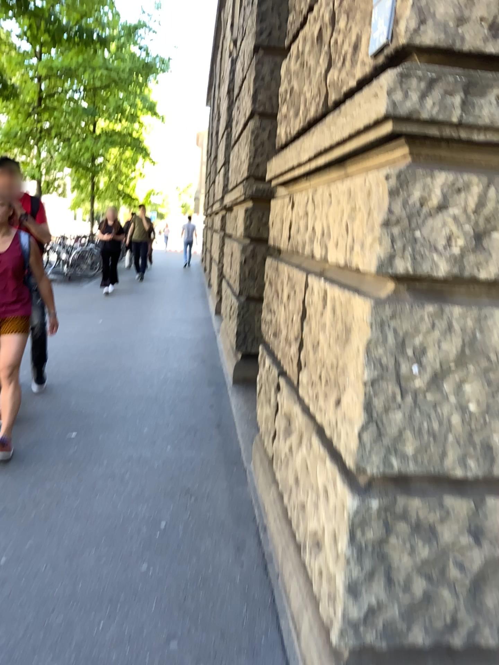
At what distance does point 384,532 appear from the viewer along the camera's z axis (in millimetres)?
1464

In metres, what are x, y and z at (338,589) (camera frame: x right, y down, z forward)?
(0.23, 0.70, 1.49)

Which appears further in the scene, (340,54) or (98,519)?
(98,519)

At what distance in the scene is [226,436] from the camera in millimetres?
3805

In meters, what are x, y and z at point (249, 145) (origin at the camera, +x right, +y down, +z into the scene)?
(-0.01, -1.61, 4.83)

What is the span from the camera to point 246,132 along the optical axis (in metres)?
4.91

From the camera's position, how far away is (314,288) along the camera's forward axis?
1.92m

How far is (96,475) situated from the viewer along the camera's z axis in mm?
3070

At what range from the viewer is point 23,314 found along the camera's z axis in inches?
135

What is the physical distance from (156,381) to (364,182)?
3810mm

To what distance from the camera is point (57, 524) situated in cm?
256

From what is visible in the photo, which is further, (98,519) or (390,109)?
(98,519)

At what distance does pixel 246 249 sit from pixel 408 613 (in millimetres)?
3805

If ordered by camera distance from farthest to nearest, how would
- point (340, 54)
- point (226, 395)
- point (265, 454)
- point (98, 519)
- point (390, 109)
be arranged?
point (226, 395), point (265, 454), point (98, 519), point (340, 54), point (390, 109)

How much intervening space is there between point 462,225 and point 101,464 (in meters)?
2.54

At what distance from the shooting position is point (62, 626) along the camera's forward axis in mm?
1929

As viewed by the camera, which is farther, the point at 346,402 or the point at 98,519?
the point at 98,519

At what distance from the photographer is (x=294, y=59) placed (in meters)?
2.57

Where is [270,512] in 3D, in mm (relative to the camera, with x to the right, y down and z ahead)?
(89, 822, 2516)

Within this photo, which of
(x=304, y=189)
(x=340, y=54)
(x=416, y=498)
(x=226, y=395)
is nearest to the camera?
(x=416, y=498)

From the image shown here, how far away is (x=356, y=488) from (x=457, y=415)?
325 millimetres

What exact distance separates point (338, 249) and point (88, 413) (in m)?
2.92

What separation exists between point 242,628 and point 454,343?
4.27 ft
